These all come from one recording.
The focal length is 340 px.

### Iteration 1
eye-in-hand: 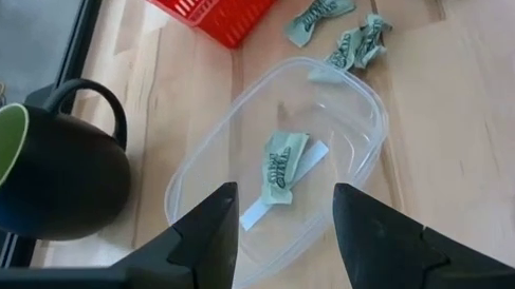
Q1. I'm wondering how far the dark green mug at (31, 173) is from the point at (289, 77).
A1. The point at (289, 77) and the dark green mug at (31, 173) are 20.1 cm apart.


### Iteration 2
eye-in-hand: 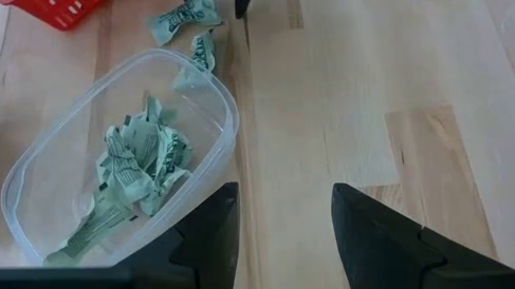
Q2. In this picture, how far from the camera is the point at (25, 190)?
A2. The range from the camera to the point at (25, 190) is 25.7 cm.

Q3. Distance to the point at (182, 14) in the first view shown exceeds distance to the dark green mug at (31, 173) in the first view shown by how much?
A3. Relative to the camera, the point at (182, 14) in the first view shown is deeper than the dark green mug at (31, 173) in the first view shown by 13.6 cm.


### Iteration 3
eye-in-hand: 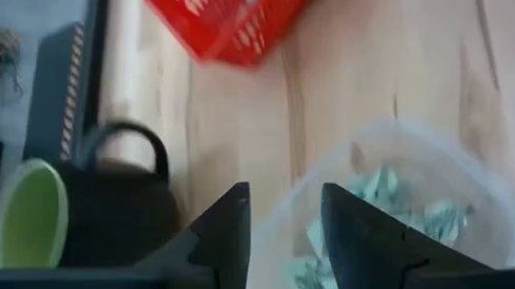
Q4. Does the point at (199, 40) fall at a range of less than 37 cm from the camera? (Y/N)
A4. Y

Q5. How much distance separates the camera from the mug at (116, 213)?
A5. The camera is separated from the mug at (116, 213) by 22.5 cm.

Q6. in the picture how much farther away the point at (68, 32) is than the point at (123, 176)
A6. With the point at (123, 176) set to zero depth, the point at (68, 32) sits at 177.7 cm.

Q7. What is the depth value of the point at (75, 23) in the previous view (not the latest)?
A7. The z-distance from the camera to the point at (75, 23) in the previous view (not the latest) is 30.0 cm.

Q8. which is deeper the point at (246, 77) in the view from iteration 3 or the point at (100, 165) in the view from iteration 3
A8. Of the point at (246, 77) in the view from iteration 3 and the point at (100, 165) in the view from iteration 3, the more remote from the camera is the point at (246, 77) in the view from iteration 3.

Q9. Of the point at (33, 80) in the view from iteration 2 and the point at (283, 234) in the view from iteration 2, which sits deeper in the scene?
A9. In terms of distance to the camera, between the point at (33, 80) in the view from iteration 2 and the point at (283, 234) in the view from iteration 2 the larger belongs to the point at (33, 80) in the view from iteration 2.

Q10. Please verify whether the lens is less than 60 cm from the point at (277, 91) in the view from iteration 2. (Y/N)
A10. Y

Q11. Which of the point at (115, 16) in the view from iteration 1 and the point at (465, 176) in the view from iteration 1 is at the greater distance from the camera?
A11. Given the point at (115, 16) in the view from iteration 1 and the point at (465, 176) in the view from iteration 1, the farther one from the lens is the point at (115, 16) in the view from iteration 1.

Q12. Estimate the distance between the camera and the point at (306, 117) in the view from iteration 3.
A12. The point at (306, 117) in the view from iteration 3 lies at roughly 25.0 cm from the camera.

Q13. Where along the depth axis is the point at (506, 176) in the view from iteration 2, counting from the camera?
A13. The point at (506, 176) in the view from iteration 2 appears at a camera distance of 20.5 cm.

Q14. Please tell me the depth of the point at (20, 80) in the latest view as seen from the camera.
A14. The camera sees the point at (20, 80) in the latest view at a depth of 222.0 cm.

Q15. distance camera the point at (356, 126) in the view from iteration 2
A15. In camera coordinates, the point at (356, 126) in the view from iteration 2 has a depth of 23.0 cm.

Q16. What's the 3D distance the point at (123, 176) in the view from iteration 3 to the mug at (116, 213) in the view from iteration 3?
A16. Measured point to point, the point at (123, 176) in the view from iteration 3 and the mug at (116, 213) in the view from iteration 3 are 3.0 cm apart.

